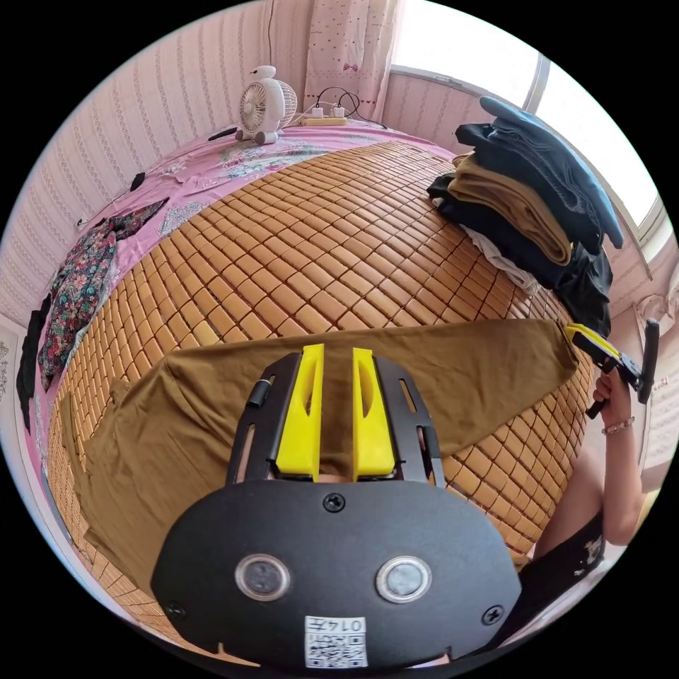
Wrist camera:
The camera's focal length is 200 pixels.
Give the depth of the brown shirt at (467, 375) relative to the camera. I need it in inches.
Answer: Close to 7.2 inches.
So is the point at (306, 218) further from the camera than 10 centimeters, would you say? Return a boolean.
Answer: true
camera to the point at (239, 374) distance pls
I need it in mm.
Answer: 176 millimeters.
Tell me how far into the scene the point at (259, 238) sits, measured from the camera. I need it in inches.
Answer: It's about 9.4 inches away.
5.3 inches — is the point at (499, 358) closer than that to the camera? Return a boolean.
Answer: false
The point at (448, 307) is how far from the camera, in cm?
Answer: Somewhere near 21.3 centimeters.
